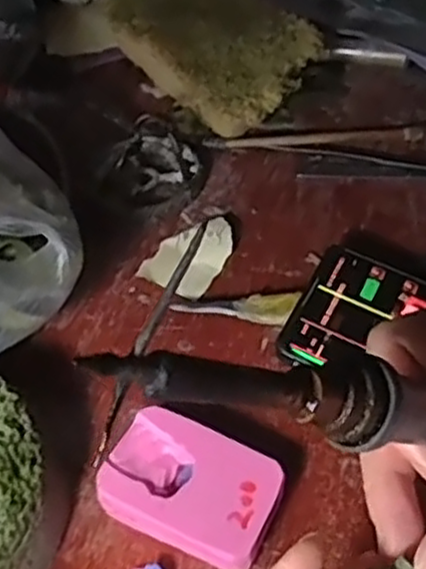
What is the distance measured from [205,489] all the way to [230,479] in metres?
0.011

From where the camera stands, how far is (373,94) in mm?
497

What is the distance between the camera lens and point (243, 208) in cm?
43.2

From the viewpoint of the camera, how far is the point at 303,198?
0.435m

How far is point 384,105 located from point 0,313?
0.298 metres

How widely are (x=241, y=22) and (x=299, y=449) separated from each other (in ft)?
0.909

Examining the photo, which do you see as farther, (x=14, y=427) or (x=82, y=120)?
(x=82, y=120)

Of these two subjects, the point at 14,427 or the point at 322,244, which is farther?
the point at 322,244

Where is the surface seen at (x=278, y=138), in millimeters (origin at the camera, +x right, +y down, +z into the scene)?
(43, -95, 462)

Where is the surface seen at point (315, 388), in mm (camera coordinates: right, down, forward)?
(23, 22, 158)

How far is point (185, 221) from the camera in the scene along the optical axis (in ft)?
1.401

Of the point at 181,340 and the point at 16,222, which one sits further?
the point at 181,340

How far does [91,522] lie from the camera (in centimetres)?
32.5

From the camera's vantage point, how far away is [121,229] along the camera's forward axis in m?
0.421

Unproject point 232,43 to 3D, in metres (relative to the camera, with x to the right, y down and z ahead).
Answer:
(0.013, -0.156, 0.458)

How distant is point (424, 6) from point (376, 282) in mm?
259

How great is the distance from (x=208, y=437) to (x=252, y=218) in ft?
0.495

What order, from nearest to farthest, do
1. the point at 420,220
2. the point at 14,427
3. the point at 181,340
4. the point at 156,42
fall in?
1. the point at 14,427
2. the point at 181,340
3. the point at 420,220
4. the point at 156,42

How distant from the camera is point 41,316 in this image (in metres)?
0.336

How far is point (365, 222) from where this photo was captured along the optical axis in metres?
0.419

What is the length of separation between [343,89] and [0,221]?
0.287 m

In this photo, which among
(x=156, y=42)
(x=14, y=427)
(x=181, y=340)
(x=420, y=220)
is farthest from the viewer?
(x=156, y=42)

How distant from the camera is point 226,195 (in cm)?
44.1
